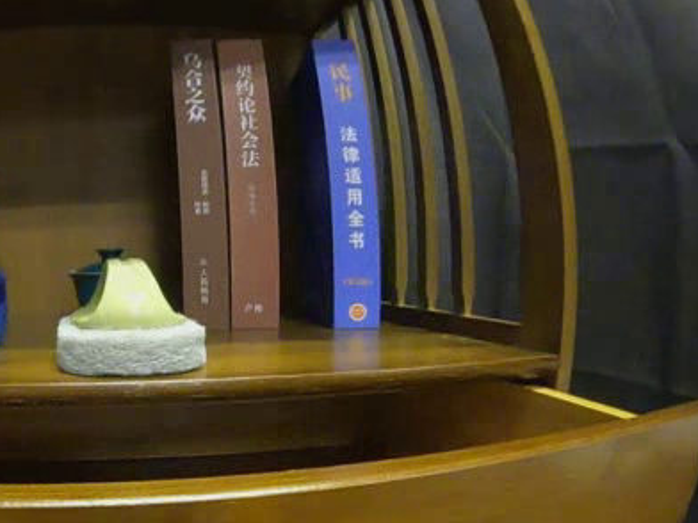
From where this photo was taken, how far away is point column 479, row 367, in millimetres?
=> 309 millimetres
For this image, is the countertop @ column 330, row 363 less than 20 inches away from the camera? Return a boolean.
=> true
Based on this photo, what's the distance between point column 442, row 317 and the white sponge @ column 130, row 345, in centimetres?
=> 26.0 centimetres
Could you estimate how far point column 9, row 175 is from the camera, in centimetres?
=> 50.1 centimetres
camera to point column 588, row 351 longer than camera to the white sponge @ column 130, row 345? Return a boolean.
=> true
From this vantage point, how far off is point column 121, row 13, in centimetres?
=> 53.5 centimetres
